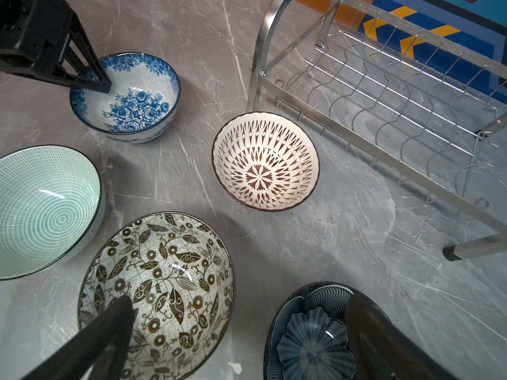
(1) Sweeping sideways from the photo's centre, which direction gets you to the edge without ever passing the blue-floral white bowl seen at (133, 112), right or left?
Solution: right
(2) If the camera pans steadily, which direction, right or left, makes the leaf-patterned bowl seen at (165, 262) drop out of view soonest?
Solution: right
